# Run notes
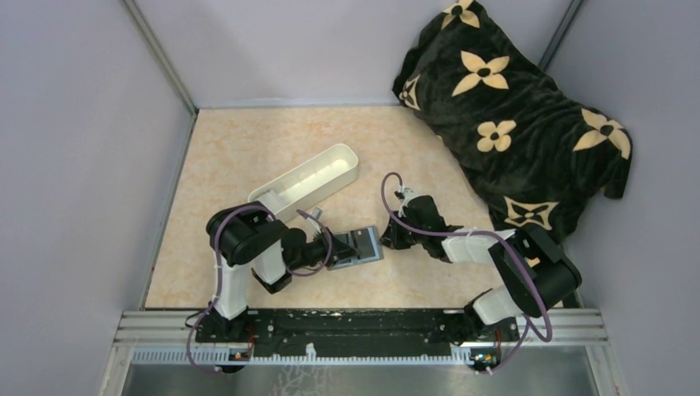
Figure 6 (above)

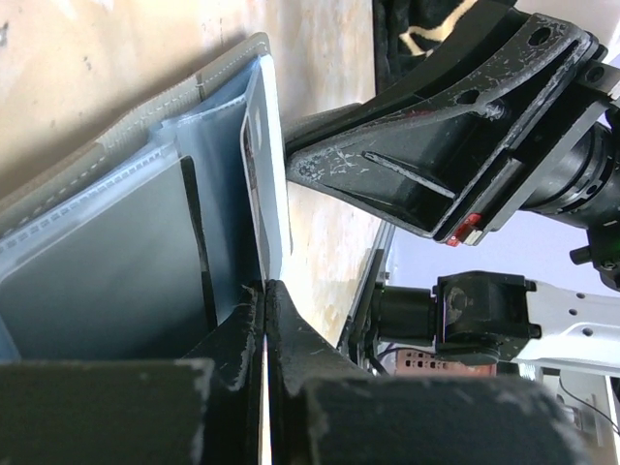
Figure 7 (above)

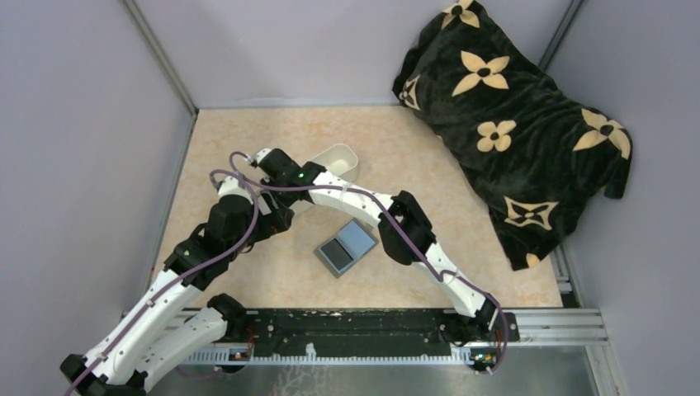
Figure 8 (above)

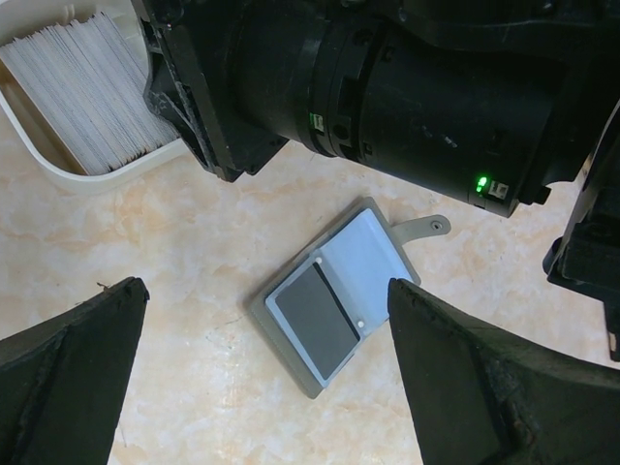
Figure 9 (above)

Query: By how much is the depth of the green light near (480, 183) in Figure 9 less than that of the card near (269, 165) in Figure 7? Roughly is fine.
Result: 4 cm
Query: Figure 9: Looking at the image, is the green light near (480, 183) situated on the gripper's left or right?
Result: right
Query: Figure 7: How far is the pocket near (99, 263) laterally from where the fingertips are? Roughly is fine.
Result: left: 3 cm
